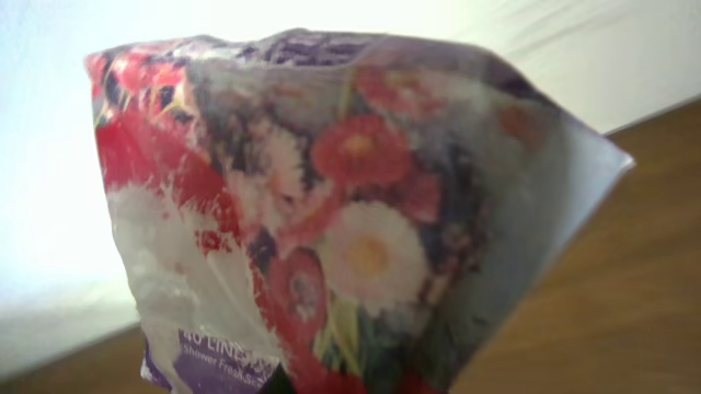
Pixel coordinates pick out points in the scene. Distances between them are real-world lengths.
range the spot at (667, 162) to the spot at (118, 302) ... 62.5 centimeters.
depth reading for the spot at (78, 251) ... 37.5 centimeters.
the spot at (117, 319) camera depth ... 52.5 centimeters.
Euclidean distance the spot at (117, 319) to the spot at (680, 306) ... 64.6 centimeters.
